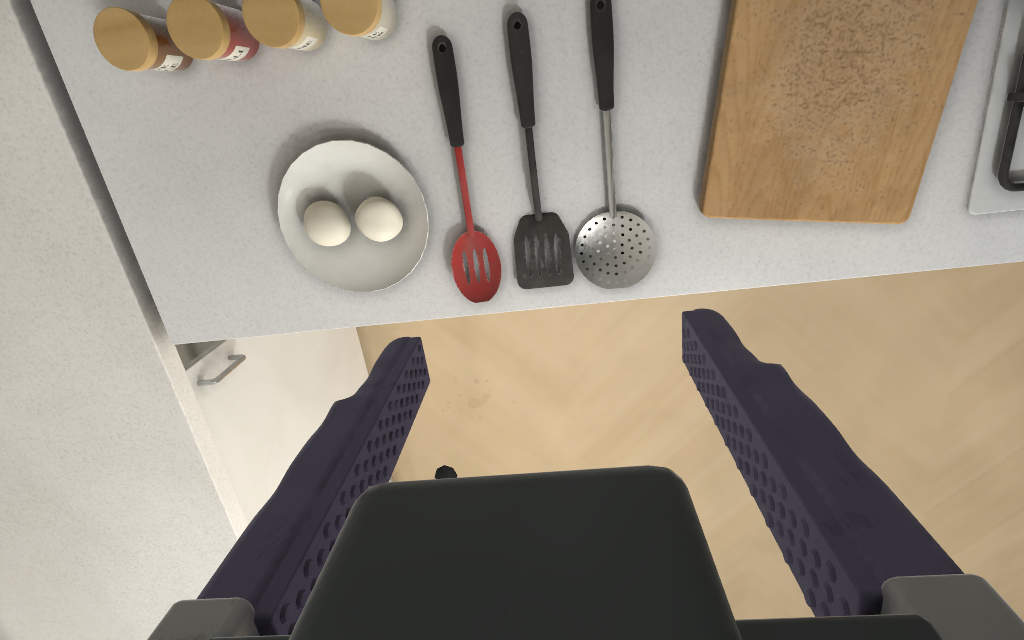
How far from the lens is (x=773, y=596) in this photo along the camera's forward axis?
214.2cm

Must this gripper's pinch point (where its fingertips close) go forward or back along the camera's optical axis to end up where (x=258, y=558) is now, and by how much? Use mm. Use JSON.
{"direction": "back", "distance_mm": 81}

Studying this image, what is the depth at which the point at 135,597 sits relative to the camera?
1030 mm

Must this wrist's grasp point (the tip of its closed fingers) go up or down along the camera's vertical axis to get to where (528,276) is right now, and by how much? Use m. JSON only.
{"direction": "up", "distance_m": 0.068}

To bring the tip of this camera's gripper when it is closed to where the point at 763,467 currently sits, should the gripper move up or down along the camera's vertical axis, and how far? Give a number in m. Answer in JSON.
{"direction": "down", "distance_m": 0.019}

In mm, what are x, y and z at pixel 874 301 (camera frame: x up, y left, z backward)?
(58, -1127, -1643)

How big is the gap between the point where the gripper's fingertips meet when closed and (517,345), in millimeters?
1611

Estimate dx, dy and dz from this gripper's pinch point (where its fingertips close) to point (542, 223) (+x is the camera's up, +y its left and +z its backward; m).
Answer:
(0.135, -0.028, -0.526)

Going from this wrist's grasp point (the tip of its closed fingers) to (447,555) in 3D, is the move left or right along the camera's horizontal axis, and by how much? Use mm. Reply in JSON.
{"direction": "left", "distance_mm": 17}

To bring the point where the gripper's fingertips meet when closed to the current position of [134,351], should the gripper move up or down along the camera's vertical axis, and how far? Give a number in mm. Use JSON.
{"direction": "down", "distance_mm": 40}

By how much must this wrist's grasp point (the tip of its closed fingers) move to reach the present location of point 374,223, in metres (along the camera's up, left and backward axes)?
(0.130, 0.186, -0.498)

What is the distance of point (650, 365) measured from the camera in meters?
1.78

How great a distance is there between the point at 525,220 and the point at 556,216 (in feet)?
0.13

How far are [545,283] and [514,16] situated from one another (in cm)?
32.0

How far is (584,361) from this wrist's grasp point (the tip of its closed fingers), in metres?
1.64

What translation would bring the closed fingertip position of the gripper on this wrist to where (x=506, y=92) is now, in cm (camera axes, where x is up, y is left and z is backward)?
(28.4, 1.9, -47.1)

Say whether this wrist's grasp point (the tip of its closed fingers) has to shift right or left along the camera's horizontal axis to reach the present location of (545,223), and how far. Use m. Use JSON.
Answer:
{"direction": "right", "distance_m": 0.032}

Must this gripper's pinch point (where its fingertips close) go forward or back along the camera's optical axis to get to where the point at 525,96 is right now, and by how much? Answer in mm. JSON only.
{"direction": "forward", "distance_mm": 455}

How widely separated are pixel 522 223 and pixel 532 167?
0.08 m

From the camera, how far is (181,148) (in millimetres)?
689
